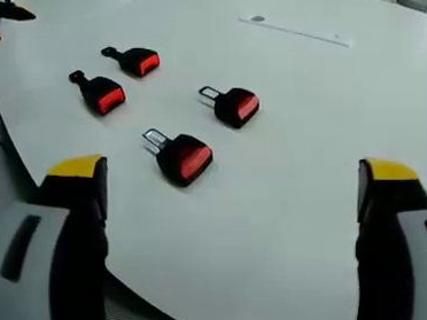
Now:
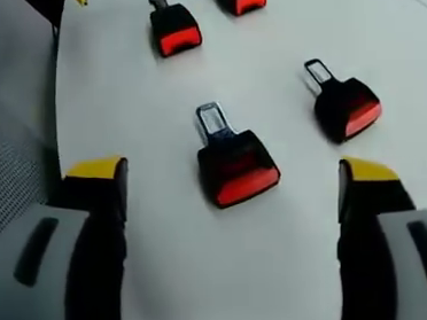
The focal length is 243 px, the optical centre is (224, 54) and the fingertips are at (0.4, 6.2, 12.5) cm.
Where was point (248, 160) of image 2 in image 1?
[189, 147]
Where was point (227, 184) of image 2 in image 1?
[183, 162]
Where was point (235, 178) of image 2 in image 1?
[186, 157]
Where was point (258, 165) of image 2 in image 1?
[197, 147]
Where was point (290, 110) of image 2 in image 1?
[200, 120]
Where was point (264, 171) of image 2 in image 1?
[202, 149]
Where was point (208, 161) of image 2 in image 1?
[164, 157]
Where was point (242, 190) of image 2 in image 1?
[194, 164]
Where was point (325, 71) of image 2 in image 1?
[214, 91]
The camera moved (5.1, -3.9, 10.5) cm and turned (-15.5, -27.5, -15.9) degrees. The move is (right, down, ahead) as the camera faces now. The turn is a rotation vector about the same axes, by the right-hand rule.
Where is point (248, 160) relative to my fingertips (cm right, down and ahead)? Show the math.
Same point in image 1: (189, 147)
Lens distortion: small
Without the rotation = (189, 147) rotated by (15.5, 27.5, 15.9) degrees = (292, 82)
Shift in y = 82 − 160 = -78 px
Pixels from centre = 82 − 54 = 28 px
Depth = (focal length × move down − pixels from centre × move ahead) ÷ shift = (243 × (-3.9) − 28 × 10.5) ÷ (-78) = (-947.7 − 294) ÷ (-78) = -1241.7 ÷ (-78) = 15.9 cm
Right of the camera ≈ 1.7 cm
Down from the camera ≈ 7.4 cm
Offset = (right, down, depth) − fingertips = (1.7, 7.4, 15.9) − (0.4, 6.2, 12.5) = (1.3, 1.2, 3.4) cm
Would the fingertips close on that exact spot? no
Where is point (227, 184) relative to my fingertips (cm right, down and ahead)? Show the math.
Same point in image 1: (183, 162)
Lens distortion: noticeable, but triangulation still works here
Without the rotation = (183, 162) rotated by (15.5, 27.5, 15.9) degrees = (282, 92)
Shift in y = 92 − 184 = -92 px
Pixels from centre = 92 − 54 = 38 px
Depth = (focal length × move down − pixels from centre × move ahead) ÷ shift = (243 × (-3.9) − 38 × 10.5) ÷ (-92) = (-947.7 − 399) ÷ (-92) = -1346.7 ÷ (-92) = 14.6 cm
Right of the camera ≈ 0.2 cm
Down from the camera ≈ 8.6 cm
Offset = (right, down, depth) − fingertips = (0.2, 8.6, 14.6) − (0.4, 6.2, 12.5) = (-0.2, 2.4, 2.1) cm
Would the fingertips close on that exact spot? no
